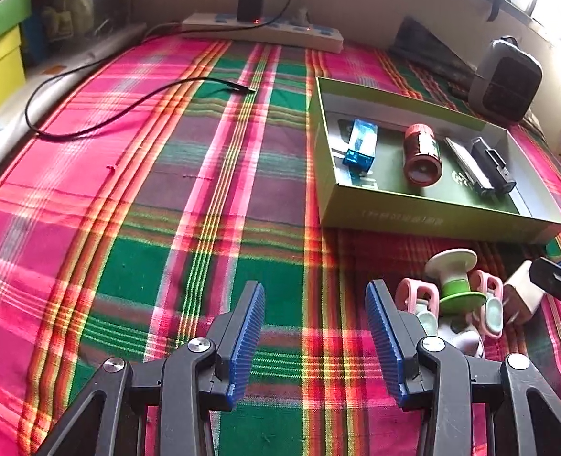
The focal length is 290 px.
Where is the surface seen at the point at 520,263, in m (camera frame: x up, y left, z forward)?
(-0.033, -0.198, 0.185)

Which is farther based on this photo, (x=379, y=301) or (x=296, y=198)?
(x=296, y=198)

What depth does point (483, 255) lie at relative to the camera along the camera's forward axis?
0.18m

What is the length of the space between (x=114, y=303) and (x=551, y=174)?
542 mm

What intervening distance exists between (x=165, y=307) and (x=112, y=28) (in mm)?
531

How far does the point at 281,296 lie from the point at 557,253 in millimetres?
283

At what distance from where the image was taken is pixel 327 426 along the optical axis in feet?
0.37

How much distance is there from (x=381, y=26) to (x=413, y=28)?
62 mm

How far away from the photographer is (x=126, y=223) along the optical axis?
0.17 m

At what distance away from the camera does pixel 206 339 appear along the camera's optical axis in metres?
0.08

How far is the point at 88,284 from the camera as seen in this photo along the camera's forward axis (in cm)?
13.8

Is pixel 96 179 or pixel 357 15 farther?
pixel 357 15

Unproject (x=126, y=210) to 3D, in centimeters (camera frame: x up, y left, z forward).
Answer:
(1.0, 9.9, 17.1)

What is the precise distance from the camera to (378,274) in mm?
167

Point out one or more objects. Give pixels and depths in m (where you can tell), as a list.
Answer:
- black cable (128, 109)
- green box (3, 16)
- black charger (250, 1): 0.353 m
- white power strip (265, 30): 0.373 m

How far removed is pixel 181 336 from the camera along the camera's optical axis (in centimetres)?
13.2

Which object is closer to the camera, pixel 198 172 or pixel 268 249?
pixel 268 249

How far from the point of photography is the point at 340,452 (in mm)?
105
